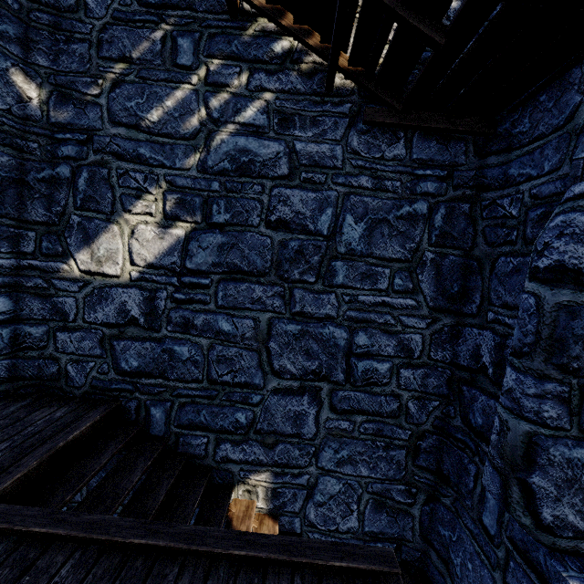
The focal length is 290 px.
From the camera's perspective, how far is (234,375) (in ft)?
13.1

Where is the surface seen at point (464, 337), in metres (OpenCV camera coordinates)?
(2.17, 0.57, 3.68)

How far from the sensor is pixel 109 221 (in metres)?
3.87

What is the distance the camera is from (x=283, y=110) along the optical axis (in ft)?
12.3

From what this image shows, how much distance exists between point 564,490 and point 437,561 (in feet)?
7.98

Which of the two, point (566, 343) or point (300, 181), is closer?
point (566, 343)

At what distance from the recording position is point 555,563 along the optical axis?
2.32m

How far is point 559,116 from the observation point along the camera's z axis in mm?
2691

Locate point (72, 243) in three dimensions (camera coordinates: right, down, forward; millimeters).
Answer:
(-2930, -652, 3898)

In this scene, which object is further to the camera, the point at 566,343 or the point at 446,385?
the point at 446,385

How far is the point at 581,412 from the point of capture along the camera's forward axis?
230cm

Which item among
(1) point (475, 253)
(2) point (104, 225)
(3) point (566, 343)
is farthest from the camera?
(2) point (104, 225)

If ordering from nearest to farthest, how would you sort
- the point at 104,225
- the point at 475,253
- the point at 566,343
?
the point at 566,343
the point at 475,253
the point at 104,225

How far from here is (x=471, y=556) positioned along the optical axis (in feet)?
10.7

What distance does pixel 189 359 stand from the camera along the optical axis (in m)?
3.98

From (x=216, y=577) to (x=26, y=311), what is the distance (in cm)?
397

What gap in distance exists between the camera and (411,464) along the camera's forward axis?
13.2ft

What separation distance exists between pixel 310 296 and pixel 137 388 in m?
2.70

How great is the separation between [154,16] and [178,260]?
3071mm

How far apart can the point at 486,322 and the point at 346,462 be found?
2.59 meters

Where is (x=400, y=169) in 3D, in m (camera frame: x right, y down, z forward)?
(1.39, -1.58, 3.76)

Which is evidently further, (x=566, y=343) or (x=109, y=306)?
(x=109, y=306)

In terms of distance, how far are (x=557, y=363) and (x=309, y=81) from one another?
13.1 ft
